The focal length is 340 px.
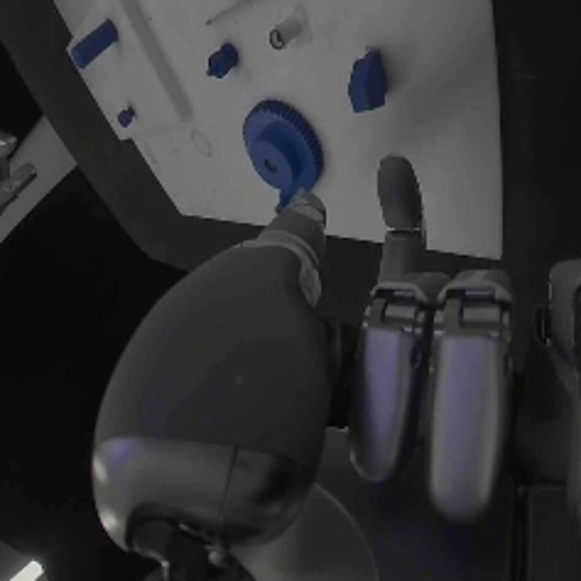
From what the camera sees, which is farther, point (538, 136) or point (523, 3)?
point (538, 136)

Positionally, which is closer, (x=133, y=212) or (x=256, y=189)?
(x=256, y=189)

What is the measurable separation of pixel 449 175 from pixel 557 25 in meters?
0.088

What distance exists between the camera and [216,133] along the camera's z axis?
266 mm

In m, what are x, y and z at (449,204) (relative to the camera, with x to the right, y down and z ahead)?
(0.094, -0.040, 0.181)

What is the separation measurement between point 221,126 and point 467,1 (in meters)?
0.201

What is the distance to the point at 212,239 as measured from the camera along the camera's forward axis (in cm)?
43.8

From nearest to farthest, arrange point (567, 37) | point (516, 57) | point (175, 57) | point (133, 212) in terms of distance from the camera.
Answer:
point (567, 37)
point (516, 57)
point (175, 57)
point (133, 212)

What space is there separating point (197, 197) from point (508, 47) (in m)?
0.333

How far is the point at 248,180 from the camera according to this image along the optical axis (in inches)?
11.41

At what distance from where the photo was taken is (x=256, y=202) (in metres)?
0.309

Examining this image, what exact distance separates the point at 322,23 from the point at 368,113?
4.8 centimetres

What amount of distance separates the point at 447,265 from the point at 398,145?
3.37 inches

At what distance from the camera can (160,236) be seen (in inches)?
22.48

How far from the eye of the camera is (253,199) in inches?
12.09

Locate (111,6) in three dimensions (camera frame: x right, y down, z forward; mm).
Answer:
(-144, -166, 201)

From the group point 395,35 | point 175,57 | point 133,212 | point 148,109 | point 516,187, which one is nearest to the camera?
point 395,35

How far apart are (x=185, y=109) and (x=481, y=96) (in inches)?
8.91

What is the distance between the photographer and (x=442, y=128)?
150mm

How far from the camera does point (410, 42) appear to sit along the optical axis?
0.128 meters

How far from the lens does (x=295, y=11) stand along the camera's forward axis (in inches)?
5.88

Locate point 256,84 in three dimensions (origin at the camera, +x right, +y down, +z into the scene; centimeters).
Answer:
(-2.5, -10.7, 20.3)
